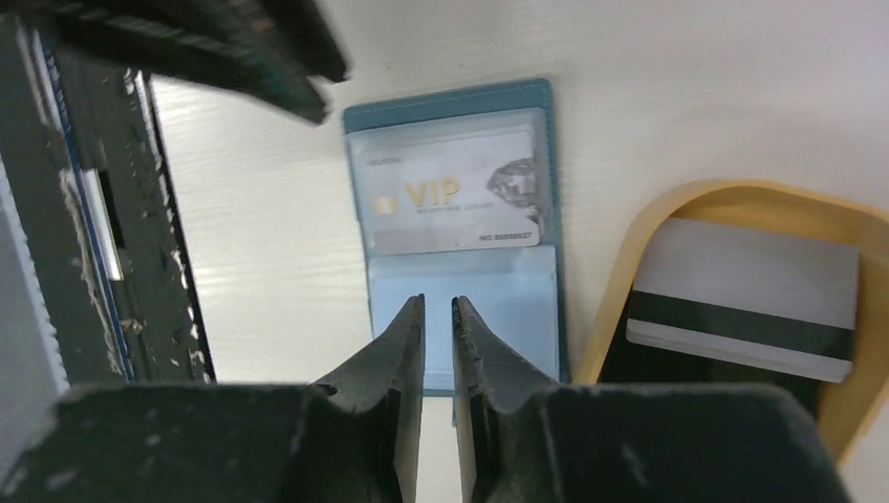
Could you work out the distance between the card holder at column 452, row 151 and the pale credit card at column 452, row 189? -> Estimated: 18 mm.
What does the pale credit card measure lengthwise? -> 86 mm or so.
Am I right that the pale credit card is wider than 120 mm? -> No
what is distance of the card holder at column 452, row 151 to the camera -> Its depth is about 210 mm.
